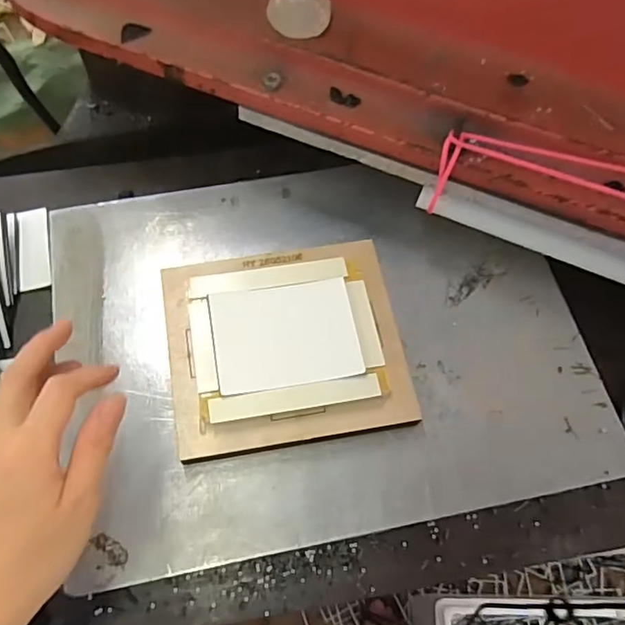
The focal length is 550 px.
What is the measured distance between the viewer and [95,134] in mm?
653

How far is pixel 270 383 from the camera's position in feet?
1.307

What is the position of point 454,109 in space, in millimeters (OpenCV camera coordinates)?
(103, -149, 416)

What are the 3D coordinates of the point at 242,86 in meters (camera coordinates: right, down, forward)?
(-0.056, -0.177, 0.436)

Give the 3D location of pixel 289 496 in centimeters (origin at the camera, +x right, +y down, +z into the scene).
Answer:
(-1.7, 13.5, 39.4)

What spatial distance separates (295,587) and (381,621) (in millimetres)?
912

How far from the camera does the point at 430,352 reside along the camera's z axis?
0.448m

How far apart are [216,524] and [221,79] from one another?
0.339 metres

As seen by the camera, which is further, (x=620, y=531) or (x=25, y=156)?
(x=25, y=156)

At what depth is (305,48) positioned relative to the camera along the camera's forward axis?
1.432 ft

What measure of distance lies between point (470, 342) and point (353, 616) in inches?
37.44

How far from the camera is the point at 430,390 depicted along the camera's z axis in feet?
1.426

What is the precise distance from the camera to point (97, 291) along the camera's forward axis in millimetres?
453

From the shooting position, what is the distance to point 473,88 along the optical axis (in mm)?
430

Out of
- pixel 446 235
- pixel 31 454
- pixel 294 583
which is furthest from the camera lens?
pixel 446 235

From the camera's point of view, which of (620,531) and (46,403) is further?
(620,531)

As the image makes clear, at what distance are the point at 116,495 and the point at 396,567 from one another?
0.214 metres

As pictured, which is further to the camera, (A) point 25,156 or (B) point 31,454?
(A) point 25,156

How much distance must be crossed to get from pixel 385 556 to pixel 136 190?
0.400 meters

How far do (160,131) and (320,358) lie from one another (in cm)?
38.2

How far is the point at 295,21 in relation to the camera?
42.4cm

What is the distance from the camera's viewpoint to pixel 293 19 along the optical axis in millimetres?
423

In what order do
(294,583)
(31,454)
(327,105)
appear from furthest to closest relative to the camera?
1. (327,105)
2. (294,583)
3. (31,454)
